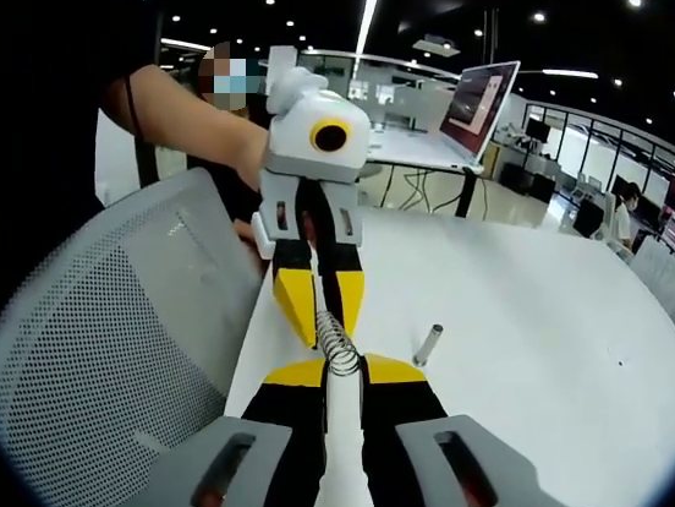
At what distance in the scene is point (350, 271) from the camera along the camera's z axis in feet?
0.58

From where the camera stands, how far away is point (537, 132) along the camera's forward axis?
10.725 ft

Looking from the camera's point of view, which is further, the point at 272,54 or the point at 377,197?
the point at 272,54

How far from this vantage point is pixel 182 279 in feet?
0.72

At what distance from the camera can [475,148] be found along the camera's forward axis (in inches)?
17.18

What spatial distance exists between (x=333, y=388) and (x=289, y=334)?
81mm

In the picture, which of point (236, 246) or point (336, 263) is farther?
point (236, 246)

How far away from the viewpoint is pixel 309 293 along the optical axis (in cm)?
15.4

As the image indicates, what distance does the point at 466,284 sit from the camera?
0.38 metres

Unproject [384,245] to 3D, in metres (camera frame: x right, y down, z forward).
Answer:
(0.084, -0.014, 0.455)

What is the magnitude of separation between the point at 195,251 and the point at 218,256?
1.44 inches

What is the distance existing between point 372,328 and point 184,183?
0.873 ft

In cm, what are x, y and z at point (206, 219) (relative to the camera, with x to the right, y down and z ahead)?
(-14.8, -3.7, 26.4)

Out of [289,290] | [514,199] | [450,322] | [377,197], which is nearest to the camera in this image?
[289,290]

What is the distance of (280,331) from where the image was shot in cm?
27.8

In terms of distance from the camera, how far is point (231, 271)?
0.970 feet

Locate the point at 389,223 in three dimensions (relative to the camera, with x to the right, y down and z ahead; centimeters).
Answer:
(10.8, -6.2, 53.0)

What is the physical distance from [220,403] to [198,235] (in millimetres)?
179

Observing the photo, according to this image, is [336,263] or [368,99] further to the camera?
[368,99]

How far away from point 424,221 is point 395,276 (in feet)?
0.77

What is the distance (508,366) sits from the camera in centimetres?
24.5

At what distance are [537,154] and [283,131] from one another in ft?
18.47

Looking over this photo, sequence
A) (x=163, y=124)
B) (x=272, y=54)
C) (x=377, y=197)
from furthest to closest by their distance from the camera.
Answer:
(x=272, y=54)
(x=377, y=197)
(x=163, y=124)
